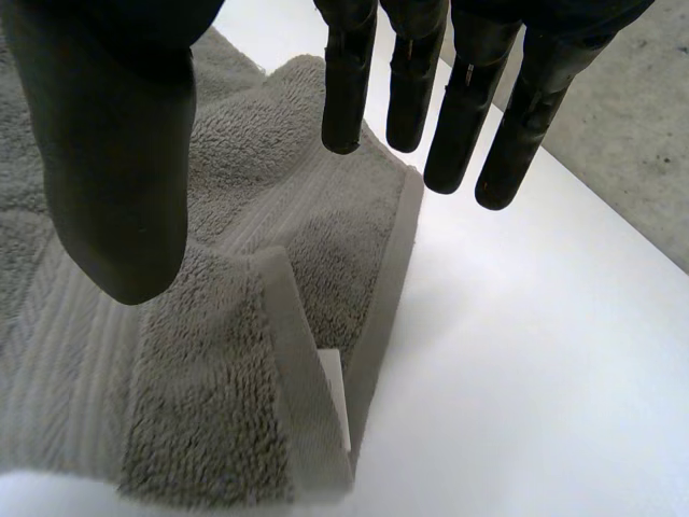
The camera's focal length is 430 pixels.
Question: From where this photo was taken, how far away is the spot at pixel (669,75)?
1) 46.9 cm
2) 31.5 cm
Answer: 1)

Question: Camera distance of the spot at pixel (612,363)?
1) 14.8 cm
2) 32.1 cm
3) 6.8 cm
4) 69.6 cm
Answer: 2)

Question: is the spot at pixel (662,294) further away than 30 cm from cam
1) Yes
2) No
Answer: 1)

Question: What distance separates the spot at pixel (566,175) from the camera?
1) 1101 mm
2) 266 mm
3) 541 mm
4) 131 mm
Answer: 3)

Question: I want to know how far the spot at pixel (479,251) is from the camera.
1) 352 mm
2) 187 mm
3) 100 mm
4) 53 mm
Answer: 1)

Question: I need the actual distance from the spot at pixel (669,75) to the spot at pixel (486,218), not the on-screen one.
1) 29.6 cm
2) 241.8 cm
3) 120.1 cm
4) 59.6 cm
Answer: 1)

